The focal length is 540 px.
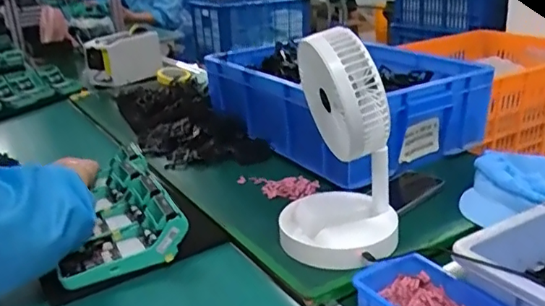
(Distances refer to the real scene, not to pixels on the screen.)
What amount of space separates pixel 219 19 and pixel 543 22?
1.438 meters

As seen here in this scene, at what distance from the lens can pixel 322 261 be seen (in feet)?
2.173

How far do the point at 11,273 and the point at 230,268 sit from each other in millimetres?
265

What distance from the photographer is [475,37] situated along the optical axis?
1592mm

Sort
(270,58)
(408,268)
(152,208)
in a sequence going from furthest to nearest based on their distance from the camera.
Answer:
(270,58), (152,208), (408,268)

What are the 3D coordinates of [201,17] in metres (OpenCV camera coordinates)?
(-0.327, -0.622, 2.477)

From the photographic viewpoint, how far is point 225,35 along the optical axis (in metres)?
2.541

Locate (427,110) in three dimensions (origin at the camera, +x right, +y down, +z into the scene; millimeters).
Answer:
(246, -67, 858)

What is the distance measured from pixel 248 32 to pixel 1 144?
1.720 meters

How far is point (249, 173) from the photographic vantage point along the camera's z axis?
3.124 feet

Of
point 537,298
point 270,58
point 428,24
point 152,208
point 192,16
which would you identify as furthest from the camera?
point 192,16

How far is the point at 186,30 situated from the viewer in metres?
2.556

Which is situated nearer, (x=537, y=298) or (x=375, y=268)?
(x=537, y=298)

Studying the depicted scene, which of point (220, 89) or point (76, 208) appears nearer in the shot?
point (76, 208)

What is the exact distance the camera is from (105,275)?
27.02 inches

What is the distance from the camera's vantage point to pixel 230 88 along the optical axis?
1053 millimetres

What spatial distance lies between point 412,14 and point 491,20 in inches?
11.64

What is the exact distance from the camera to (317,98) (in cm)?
66.8

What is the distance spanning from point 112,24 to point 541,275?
1735mm

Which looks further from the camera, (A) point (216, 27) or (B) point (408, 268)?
(A) point (216, 27)

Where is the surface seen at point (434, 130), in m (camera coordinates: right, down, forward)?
(0.271, -0.038, 0.902)

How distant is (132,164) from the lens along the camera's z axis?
0.876 meters

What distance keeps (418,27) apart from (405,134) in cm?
110.2
